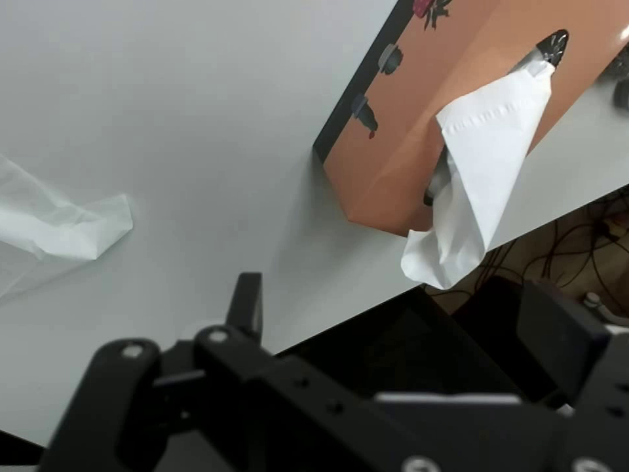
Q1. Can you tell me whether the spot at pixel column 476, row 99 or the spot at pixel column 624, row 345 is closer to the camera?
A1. the spot at pixel column 624, row 345

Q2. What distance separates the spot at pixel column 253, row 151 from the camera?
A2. about 47.7 cm

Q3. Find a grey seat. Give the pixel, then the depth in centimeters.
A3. not visible

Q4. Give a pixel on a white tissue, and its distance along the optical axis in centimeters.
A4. column 490, row 137, 31.9 cm

